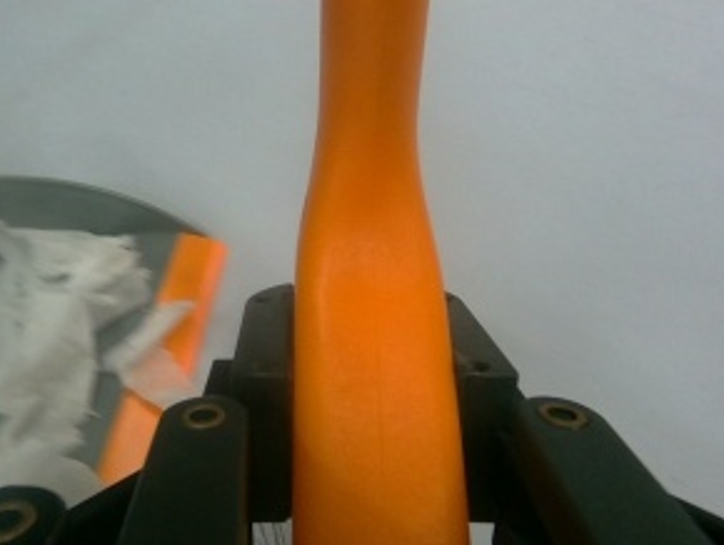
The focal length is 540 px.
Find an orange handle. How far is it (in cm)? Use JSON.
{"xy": [380, 496], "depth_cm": 6.8}
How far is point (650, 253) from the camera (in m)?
0.17
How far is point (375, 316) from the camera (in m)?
0.08
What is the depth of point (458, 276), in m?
0.18
